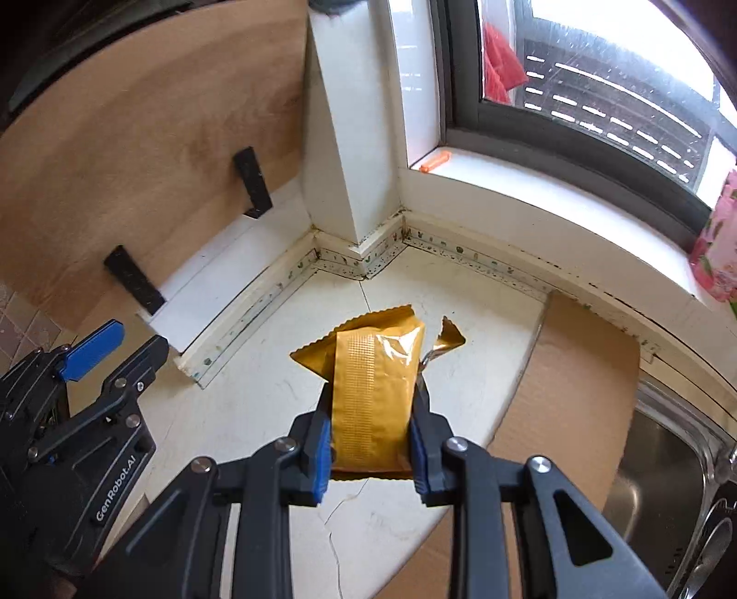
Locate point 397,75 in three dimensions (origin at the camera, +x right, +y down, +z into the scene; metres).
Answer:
(0.036, -0.301, 0.256)

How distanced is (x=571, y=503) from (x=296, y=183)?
1.363 feet

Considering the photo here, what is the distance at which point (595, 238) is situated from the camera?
9.95 inches

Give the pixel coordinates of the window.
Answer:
(599, 92)

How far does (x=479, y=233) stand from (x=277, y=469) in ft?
1.243

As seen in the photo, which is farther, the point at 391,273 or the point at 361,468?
the point at 391,273

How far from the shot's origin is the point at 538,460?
2.57 inches

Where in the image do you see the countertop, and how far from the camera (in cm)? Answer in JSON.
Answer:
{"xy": [258, 406], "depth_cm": 28.3}

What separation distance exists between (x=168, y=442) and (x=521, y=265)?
52.1 cm

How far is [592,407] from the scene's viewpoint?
0.706 feet

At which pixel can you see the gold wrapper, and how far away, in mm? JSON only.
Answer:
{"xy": [373, 382], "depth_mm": 97}

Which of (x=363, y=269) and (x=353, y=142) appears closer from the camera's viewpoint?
(x=353, y=142)

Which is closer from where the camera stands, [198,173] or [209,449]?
[198,173]

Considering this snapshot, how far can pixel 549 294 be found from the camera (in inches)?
11.98

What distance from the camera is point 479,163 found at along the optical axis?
343mm

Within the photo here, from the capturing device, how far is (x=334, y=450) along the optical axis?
91 mm

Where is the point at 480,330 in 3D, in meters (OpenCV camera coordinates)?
(0.125, 0.016, 0.299)

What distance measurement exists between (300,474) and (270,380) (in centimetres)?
24.8

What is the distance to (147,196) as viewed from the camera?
16.2 centimetres

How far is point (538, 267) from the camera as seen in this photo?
32.8 cm
